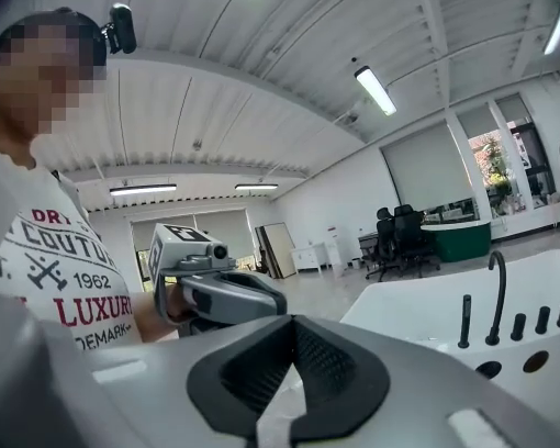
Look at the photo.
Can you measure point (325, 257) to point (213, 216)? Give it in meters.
Approx. 3.53 m.

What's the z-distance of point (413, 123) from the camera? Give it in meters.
Approx. 2.42 m.

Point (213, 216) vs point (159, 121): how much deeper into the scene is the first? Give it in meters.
Approx. 3.20 m.

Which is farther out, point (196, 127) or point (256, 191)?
Point (256, 191).

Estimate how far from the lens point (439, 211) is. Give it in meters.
Approx. 2.47 m.

